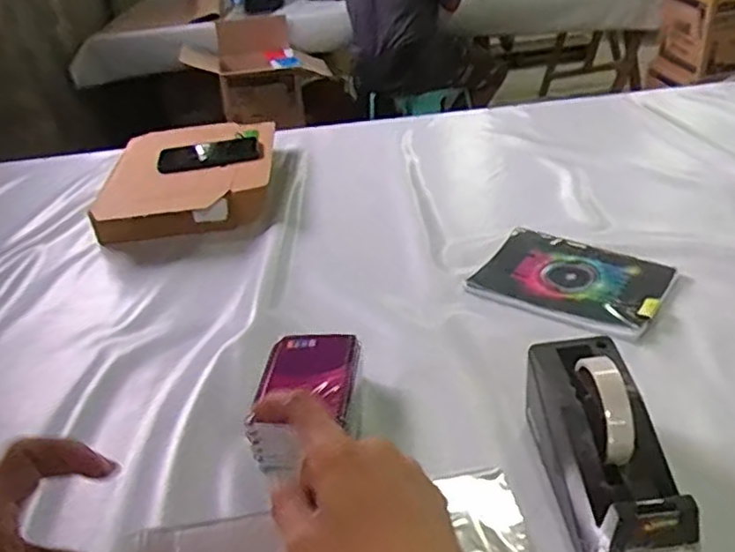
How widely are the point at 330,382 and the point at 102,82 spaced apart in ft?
6.133

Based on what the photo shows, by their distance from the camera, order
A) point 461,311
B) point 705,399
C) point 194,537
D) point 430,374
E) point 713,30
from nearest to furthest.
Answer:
point 194,537 → point 705,399 → point 430,374 → point 461,311 → point 713,30

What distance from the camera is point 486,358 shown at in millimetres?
718

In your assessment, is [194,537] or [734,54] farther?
[734,54]

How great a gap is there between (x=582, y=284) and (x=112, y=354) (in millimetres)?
575

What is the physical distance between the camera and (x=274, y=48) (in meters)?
2.336

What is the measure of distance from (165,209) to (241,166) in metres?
0.151

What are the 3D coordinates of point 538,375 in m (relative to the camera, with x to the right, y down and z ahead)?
(0.150, 0.087, 0.578)

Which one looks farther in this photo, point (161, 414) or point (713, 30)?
point (713, 30)

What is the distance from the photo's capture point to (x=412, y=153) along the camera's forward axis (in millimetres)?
1198

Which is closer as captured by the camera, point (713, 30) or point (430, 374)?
point (430, 374)

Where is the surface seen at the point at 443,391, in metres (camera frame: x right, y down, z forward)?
(0.079, 0.120, 0.684)

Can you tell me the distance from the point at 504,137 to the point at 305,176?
0.383m

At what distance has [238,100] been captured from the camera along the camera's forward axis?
7.087 ft

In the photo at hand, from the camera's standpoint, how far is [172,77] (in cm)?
223.2

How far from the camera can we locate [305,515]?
0.979 ft

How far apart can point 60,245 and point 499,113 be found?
82.3 centimetres

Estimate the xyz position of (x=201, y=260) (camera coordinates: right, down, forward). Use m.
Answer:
(-0.245, -0.023, 0.968)

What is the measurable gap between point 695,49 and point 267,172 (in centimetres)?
175.2

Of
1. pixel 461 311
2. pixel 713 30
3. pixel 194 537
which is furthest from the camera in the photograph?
pixel 713 30

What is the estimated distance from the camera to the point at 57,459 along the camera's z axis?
328mm

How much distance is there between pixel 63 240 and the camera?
1009 millimetres

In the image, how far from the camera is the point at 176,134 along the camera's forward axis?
3.810 ft
